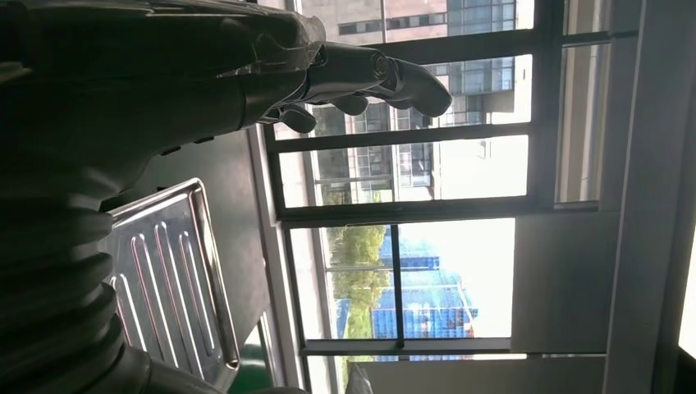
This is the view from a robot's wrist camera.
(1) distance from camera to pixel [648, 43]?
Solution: 209.4cm
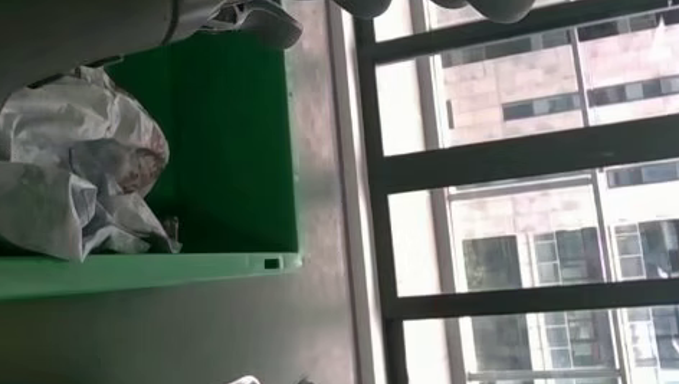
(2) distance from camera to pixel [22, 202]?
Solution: 27.3cm
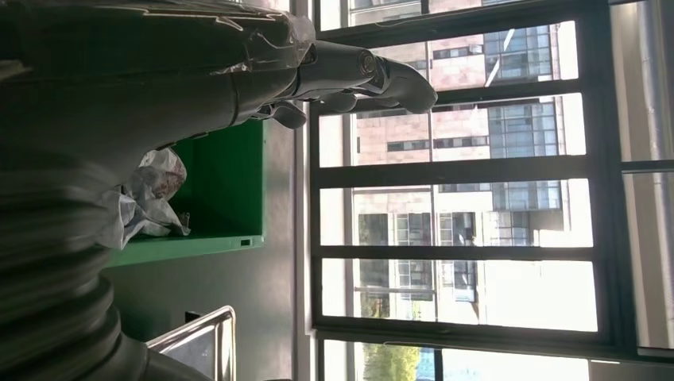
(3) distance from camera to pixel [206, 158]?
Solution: 48.0cm
